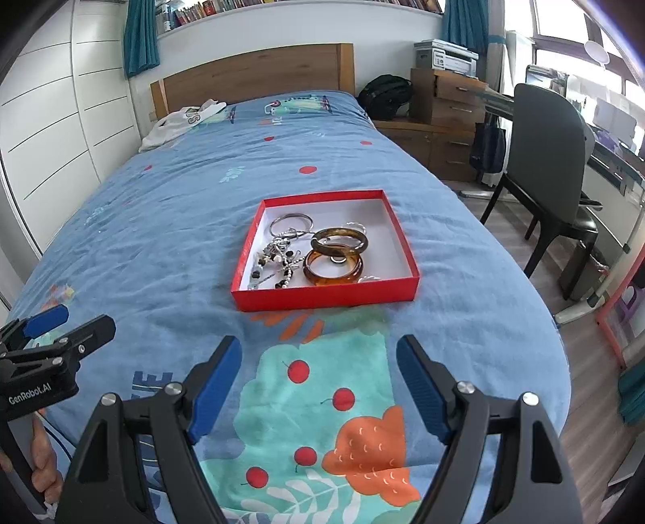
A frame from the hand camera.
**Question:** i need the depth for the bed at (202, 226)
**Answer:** Its depth is about 40.8 centimeters.

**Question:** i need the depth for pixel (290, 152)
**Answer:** Its depth is about 67.2 centimeters.

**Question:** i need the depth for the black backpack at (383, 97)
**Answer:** Its depth is about 128.8 centimeters.

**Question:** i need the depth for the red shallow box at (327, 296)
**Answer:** Its depth is about 25.9 centimeters.

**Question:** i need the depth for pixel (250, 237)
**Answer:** Its depth is about 33.5 centimeters.

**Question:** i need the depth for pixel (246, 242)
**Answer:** Its depth is about 32.0 centimeters.

